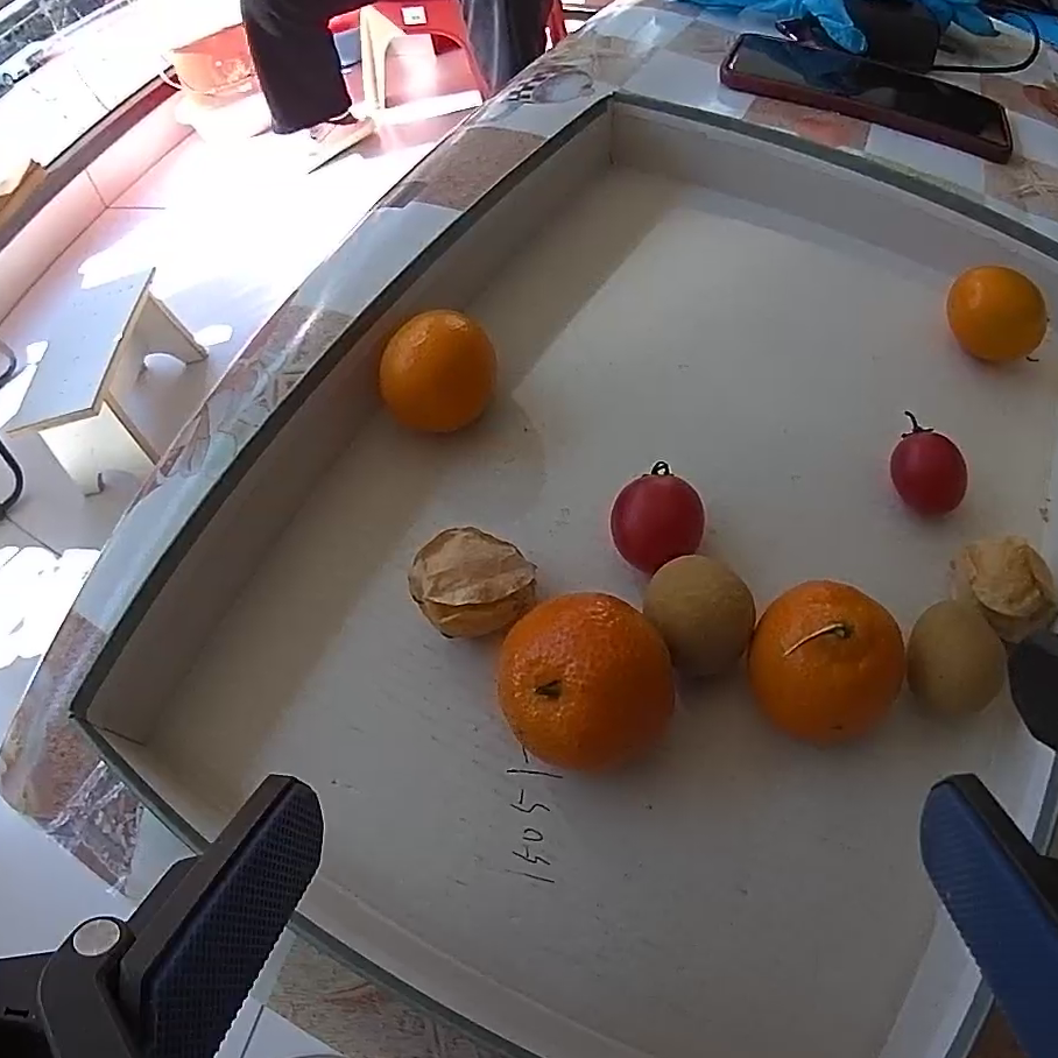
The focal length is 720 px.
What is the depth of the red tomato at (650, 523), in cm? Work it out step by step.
Physical size: about 2.3 cm
Endpoints: (617, 547), (696, 493)
Apparent size = sqrt((696 - 617)^2 + (547 - 493)^2) = 96 px
Depth = focal length * physical size / apparent size = 720 * 2.3 / 96 = 17.2 cm
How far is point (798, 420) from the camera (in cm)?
20.6
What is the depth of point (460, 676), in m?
0.171
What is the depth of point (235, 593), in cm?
17.8
